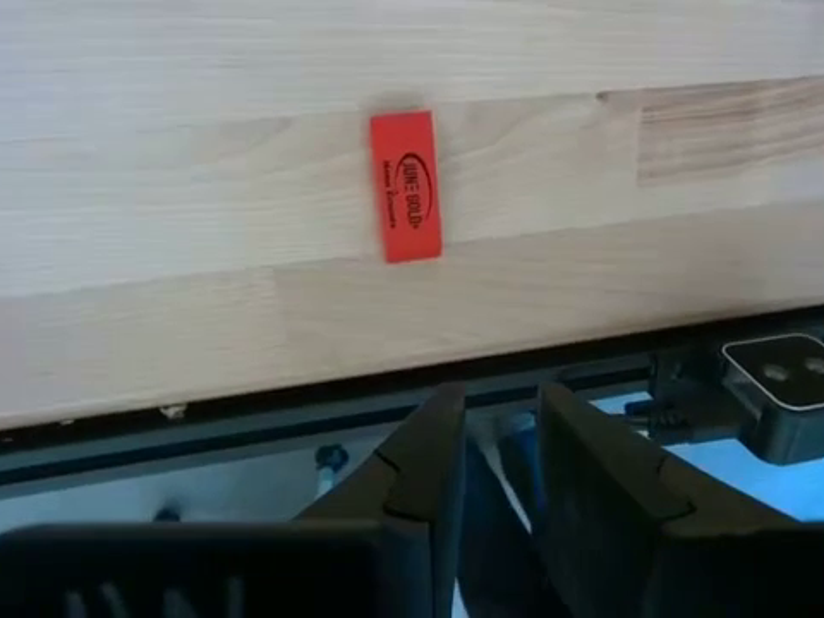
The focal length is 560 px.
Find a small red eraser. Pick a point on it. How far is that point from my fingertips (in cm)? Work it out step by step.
Where the fingertips would meet: at (494, 411), depth ≈ 11.0 cm
Small red eraser: at (400, 131), depth ≈ 17.7 cm
Ahead = object depth − fingertip depth = 17.7 − 11.0 = 6.7 cm
Right of the fingertips ≈ -2.3 cm
Down from the fingertips ≈ -7.7 cm
Straight-line distance = √(ahead² + right² + down²) = √(6.7² + (-2.3)² + (-7.7)²) = 10.5 cm
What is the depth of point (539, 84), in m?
0.184
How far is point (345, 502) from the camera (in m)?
0.062
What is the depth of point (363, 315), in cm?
20.6
